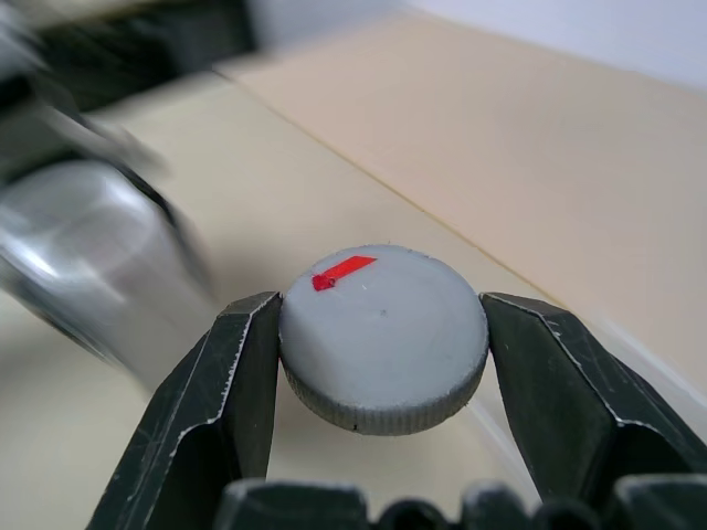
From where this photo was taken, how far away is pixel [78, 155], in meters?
Maybe 0.166 meters.
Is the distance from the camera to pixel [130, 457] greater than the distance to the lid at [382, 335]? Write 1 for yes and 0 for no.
0
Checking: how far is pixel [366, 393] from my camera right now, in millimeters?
I'd say 82 millimeters.
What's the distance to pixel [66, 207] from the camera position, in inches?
Approximately 5.8 inches.
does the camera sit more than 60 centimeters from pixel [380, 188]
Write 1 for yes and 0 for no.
0
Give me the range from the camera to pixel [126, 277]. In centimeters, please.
The camera is 14.8 centimeters from pixel [126, 277].
